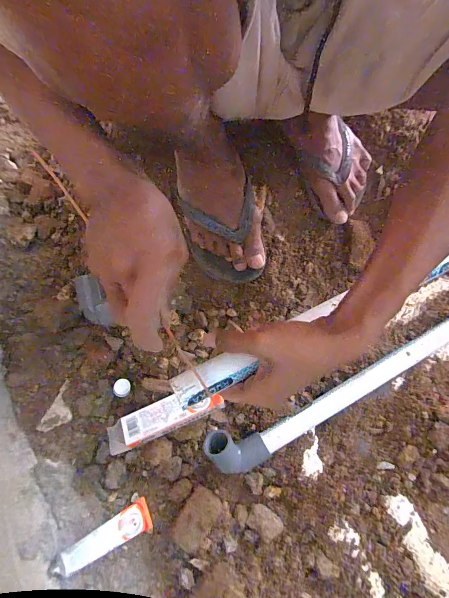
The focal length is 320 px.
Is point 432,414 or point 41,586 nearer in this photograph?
point 41,586

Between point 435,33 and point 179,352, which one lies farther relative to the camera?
point 179,352

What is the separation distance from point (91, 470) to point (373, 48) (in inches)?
24.27

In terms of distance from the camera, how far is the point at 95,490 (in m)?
0.455

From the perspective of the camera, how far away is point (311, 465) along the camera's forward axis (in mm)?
490

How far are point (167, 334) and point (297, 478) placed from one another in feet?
0.964

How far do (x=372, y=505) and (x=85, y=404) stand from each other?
45.2 cm

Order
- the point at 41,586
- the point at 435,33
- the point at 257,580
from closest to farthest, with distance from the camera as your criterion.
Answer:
the point at 435,33
the point at 41,586
the point at 257,580

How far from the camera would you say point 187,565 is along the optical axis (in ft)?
1.419

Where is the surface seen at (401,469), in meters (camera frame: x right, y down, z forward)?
(0.263, 0.254, 0.476)

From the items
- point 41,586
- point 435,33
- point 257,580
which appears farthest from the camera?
point 257,580

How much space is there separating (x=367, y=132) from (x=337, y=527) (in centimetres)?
60.6

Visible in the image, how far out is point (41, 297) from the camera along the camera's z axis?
51.9 centimetres

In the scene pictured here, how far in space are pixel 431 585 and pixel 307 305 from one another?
42.7cm

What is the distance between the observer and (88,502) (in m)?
0.446

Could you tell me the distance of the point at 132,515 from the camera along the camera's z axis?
441 millimetres

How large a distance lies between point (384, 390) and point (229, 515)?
0.305 meters

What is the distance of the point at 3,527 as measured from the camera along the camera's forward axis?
34.2 cm

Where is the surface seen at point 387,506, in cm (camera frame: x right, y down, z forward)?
(24.2, 30.9, 47.4)

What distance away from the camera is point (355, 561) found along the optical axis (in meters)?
0.456

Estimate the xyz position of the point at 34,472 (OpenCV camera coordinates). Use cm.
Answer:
(-25.1, 22.9, 42.2)

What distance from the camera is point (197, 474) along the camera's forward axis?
1.532 feet
